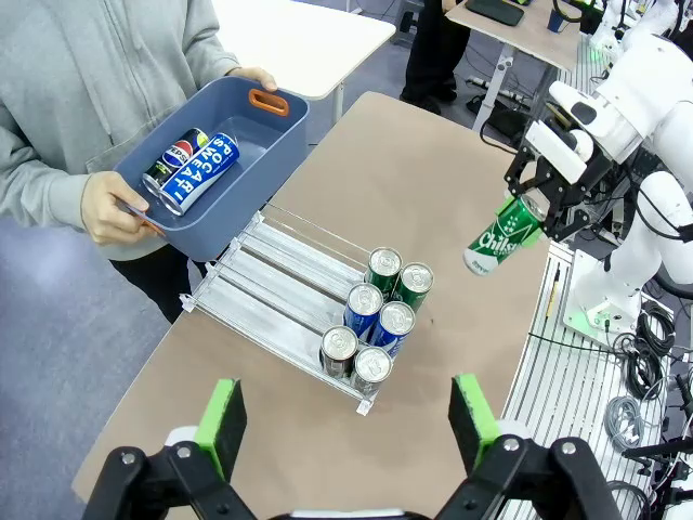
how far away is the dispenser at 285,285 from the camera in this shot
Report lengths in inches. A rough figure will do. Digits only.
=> 28
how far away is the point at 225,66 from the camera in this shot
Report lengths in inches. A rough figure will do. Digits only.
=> 24
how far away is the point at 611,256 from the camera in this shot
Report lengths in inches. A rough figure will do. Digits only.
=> 30
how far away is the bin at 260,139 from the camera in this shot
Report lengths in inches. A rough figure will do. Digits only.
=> 24
